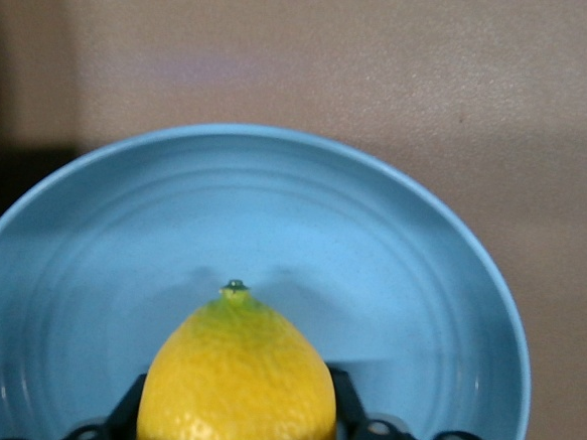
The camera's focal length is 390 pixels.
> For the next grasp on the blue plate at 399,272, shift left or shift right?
Right, I think.
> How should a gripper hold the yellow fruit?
Gently, around its sides
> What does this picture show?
A yellow lemon with a greenish tip is in front of a round blue plate on a brownish surface, with black gripper parts at the bottom edge.
